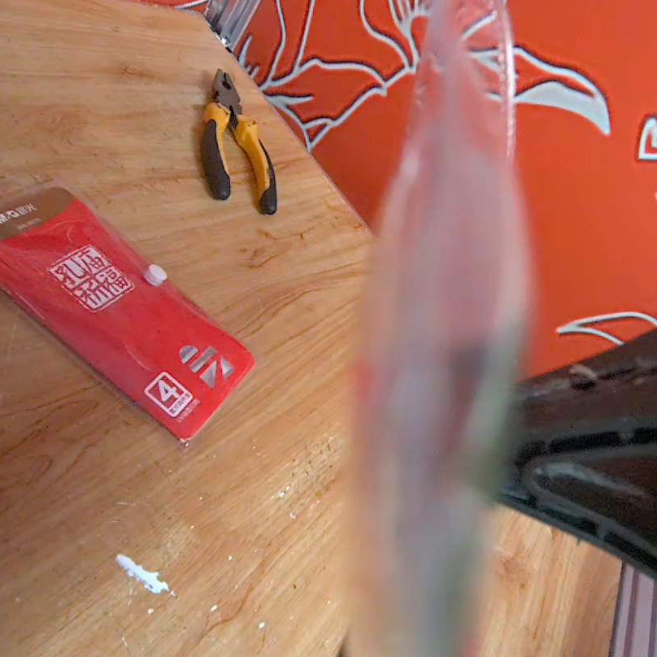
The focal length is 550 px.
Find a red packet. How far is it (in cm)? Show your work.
Location: (45, 250)
Edges: (63, 341), (138, 253)
Span in the image = √((138 − 63)² + (341 − 253)²) = 116 px
True span ≈ 7.2 cm
Depth = focal length × true span / span in the image = 550 × 7.2 / 116 = 34.1 cm
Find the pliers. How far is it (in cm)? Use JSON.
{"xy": [224, 110], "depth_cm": 49.1}
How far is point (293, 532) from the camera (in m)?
0.331
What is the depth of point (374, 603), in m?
0.083
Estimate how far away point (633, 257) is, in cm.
55.2
